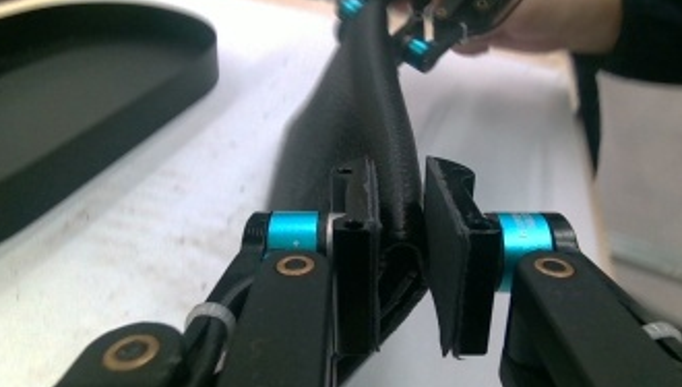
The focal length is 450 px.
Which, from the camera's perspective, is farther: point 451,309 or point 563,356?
point 451,309

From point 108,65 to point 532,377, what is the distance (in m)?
0.38

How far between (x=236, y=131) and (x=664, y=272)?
1468mm

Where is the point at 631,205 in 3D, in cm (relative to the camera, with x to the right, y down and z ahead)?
(102.3, 4.4, 152.9)

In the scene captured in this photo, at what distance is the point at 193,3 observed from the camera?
491 millimetres

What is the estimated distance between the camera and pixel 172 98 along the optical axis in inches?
11.62

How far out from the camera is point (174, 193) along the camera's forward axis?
0.25 metres

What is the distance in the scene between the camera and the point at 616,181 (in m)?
1.64

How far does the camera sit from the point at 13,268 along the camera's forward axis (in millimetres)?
201

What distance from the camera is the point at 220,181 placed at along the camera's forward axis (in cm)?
26.0

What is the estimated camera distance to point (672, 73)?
0.35 m

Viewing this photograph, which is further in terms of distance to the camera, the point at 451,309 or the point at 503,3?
the point at 503,3

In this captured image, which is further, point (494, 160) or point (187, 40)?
point (187, 40)

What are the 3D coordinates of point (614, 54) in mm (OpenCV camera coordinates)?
(221, -112, 350)

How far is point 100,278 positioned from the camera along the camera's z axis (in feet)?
0.66

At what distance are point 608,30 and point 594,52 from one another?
0.92 inches

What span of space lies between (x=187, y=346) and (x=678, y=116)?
2.67m

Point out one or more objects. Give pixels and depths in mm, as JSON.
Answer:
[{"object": "sleeve", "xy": [366, 100], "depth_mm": 149}]
